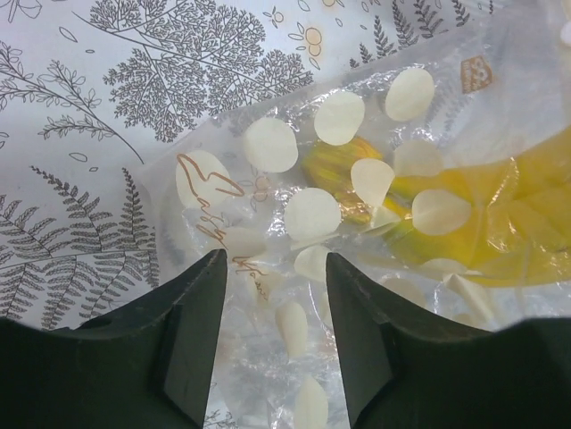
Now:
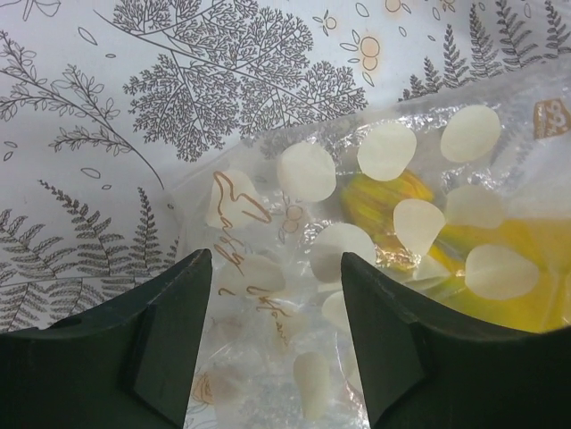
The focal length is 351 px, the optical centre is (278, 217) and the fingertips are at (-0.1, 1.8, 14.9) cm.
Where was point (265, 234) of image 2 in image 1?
[239, 206]
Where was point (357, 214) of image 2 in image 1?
[318, 177]
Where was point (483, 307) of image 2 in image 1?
[429, 244]
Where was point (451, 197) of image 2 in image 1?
[397, 153]
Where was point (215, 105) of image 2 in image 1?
[186, 91]
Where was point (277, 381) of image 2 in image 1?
[262, 333]
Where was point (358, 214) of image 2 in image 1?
[319, 177]
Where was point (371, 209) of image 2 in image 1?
[330, 172]
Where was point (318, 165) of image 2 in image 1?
[280, 138]
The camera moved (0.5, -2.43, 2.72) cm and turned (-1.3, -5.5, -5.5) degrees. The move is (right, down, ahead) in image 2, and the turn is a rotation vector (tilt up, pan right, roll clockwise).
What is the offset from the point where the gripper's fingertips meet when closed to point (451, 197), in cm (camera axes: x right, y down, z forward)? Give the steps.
Same point in image 1: (397, 153)
Lens distortion: small
Corrected for the turn = (397, 153) rotated by (1.3, 5.5, 5.5) degrees = (443, 156)
Parallax in y = 156 - 197 = -41 px
Pixels from centre = 156 - 217 = -61 px
Depth = (focal length * move down - pixels from centre * move ahead) / parallax = (351 * (-2.43) - (-61) * 2.72) / (-41) = (-852.93 - (-165.92)) / (-41) = -687.01 / (-41) = 16.8 cm
Right of the camera = (x - centre x) * depth / focal length = (451 - 278) * 16.8 / 351 = 8.3 cm
Down from the camera = (y - centre y) * depth / focal length = (197 - 217) * 16.8 / 351 = -1.0 cm
Offset = (right, down, depth) - fingertips = (8.3, -1.0, 16.8) - (-0.1, 1.8, 14.9) = (8.4, -2.8, 1.9) cm
Is that point where the fingertips would close? no
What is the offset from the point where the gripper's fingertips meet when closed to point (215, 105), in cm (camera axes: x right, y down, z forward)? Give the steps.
Same point in image 1: (186, 91)
Lens distortion: small
Corrected for the turn = (186, 91) rotated by (1.3, 5.5, 5.5) degrees = (233, 78)
Parallax in y = 78 - 105 = -27 px
Pixels from centre = 78 - 217 = -139 px
Depth = (focal length * move down - pixels from centre * move ahead) / parallax = (351 * (-2.43) - (-139) * 2.72) / (-27) = (-852.93 - (-378.08)) / (-27) = -474.85 / (-27) = 17.6 cm
Right of the camera = (x - centre x) * depth / focal length = (215 - 278) * 17.6 / 351 = -3.2 cm
Down from the camera = (y - centre y) * depth / focal length = (105 - 217) * 17.6 / 351 = -5.6 cm
Offset = (right, down, depth) - fingertips = (-3.2, -5.6, 17.6) - (-0.1, 1.8, 14.9) = (-3.1, -7.4, 2.7) cm
Is that point where the fingertips would close? no
